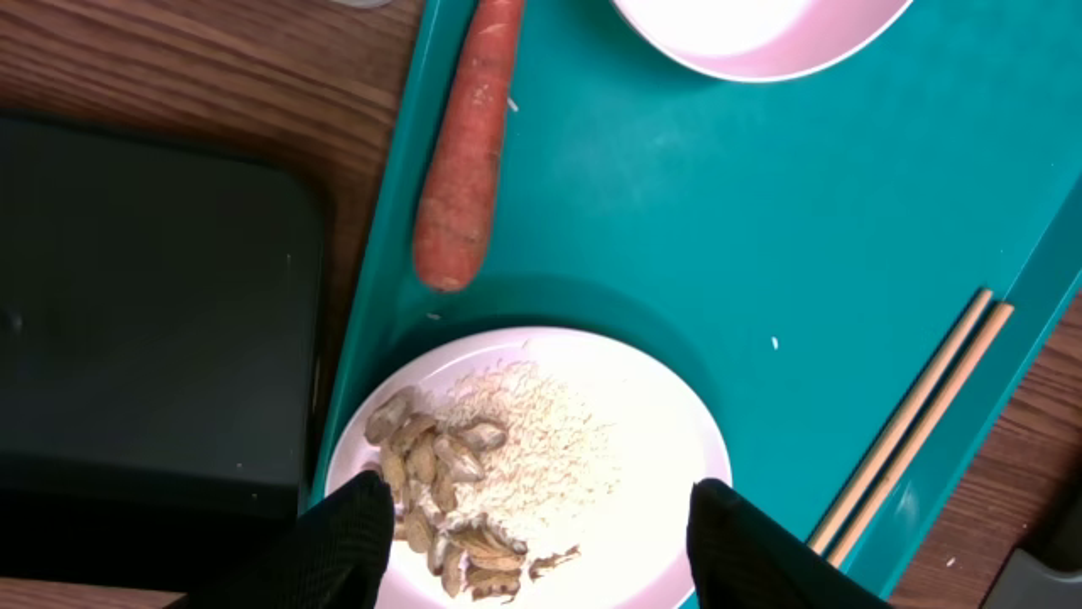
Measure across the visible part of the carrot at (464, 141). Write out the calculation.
True size ~ 2.3 cm
Edge pixels: (438, 137), (501, 149)
Size in the image = sqrt((501 - 438)**2 + (149 - 137)**2) = 64 px
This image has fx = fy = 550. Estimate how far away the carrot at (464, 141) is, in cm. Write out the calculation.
Depth = focal length * true size / size in the image = 550 * 2.3 / 64 = 19.8 cm
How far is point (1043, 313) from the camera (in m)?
0.250
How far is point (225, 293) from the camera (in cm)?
22.9
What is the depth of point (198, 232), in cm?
22.1
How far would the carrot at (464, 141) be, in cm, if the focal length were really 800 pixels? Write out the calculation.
Depth = focal length * true size / size in the image = 800 * 2.3 / 64 = 28.7 cm
